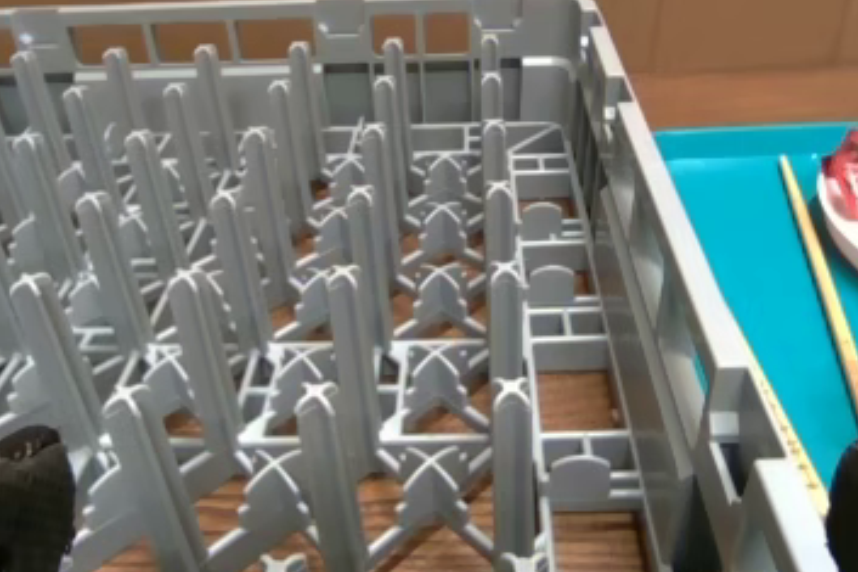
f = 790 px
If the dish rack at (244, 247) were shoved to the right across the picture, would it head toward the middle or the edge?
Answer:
the middle
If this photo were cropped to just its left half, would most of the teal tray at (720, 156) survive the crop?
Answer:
no
